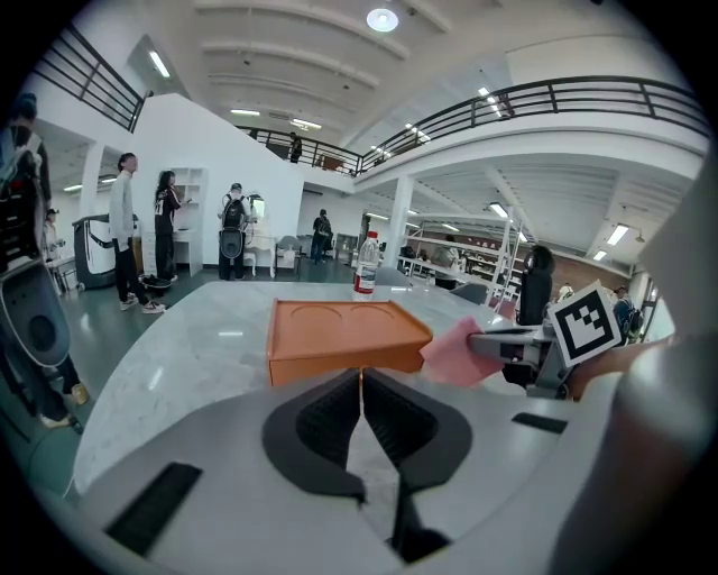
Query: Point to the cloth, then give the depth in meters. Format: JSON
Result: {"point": [458, 350], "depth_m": 0.237}
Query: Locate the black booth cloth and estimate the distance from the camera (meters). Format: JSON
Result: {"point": null, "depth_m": null}
